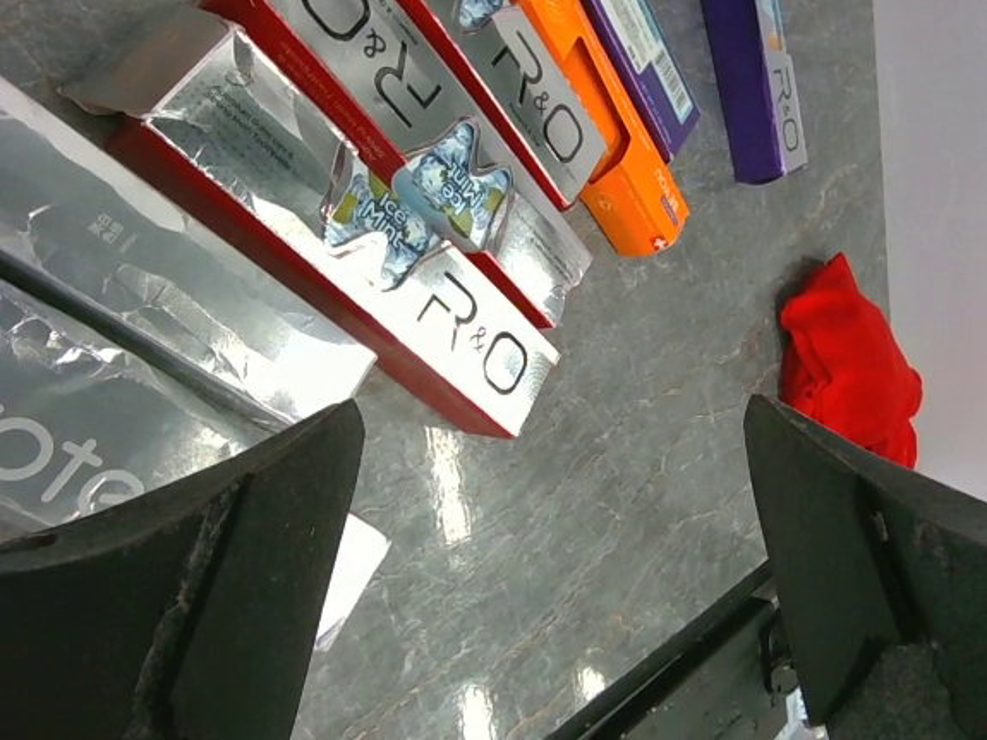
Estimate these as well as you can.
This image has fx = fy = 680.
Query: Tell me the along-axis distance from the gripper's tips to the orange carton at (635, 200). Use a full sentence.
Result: For the fingertips to be even with the orange carton at (635, 200), the arm must advance 214 mm.
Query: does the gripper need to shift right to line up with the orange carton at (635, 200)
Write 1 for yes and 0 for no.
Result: 1
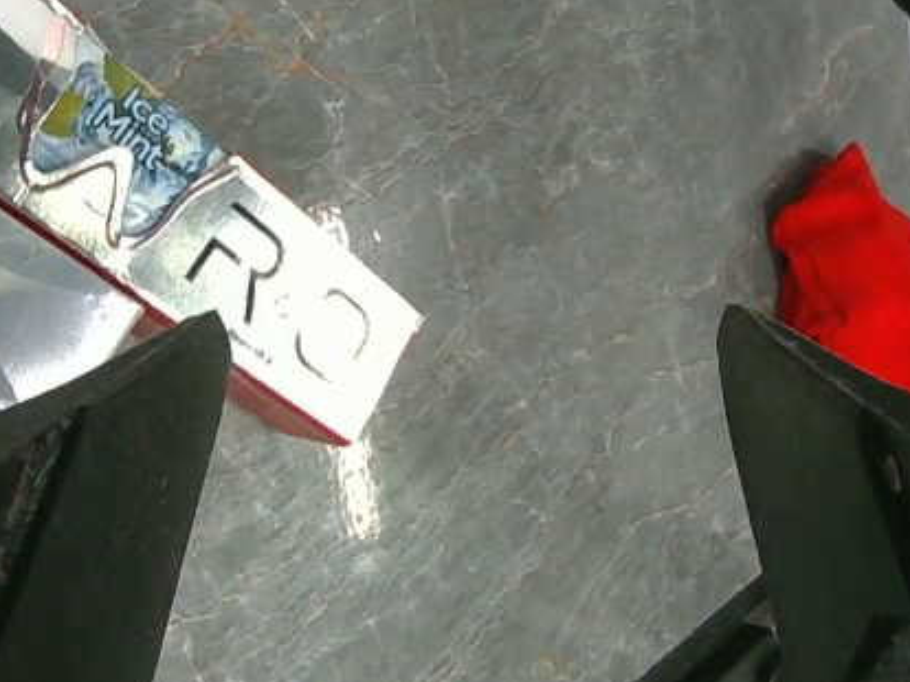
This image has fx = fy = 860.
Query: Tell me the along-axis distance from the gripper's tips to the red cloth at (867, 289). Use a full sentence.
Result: For the fingertips to be even with the red cloth at (867, 289), the arm must advance 219 mm.
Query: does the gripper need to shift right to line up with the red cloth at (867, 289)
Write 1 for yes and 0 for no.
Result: 1
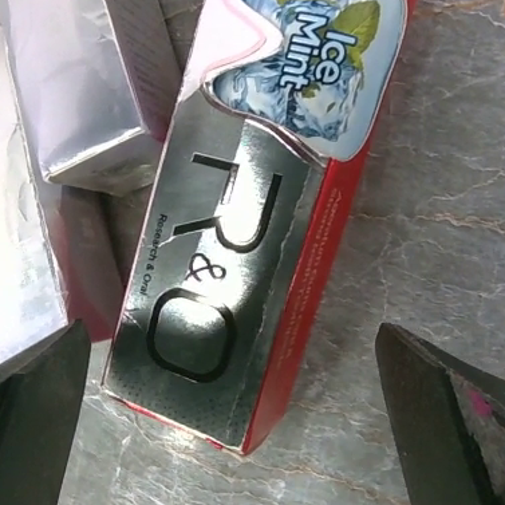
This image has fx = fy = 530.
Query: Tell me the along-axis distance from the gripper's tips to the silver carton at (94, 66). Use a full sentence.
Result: For the fingertips to be even with the silver carton at (94, 66), the arm must advance 57 mm.
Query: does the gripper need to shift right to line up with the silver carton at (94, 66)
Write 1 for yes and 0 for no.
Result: 0
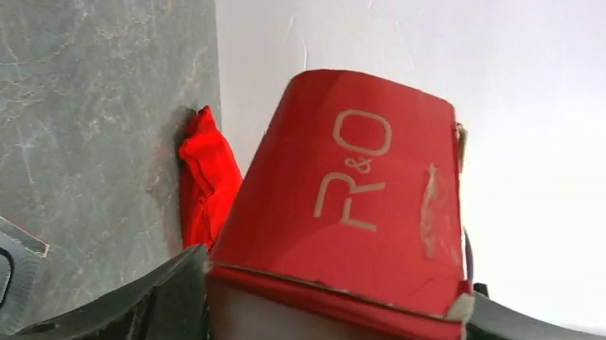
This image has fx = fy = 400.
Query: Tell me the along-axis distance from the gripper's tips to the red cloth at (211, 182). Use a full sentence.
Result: For the fingertips to be even with the red cloth at (211, 182), the arm must advance 260 mm.
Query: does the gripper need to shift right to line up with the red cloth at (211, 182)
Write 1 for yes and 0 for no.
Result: 0
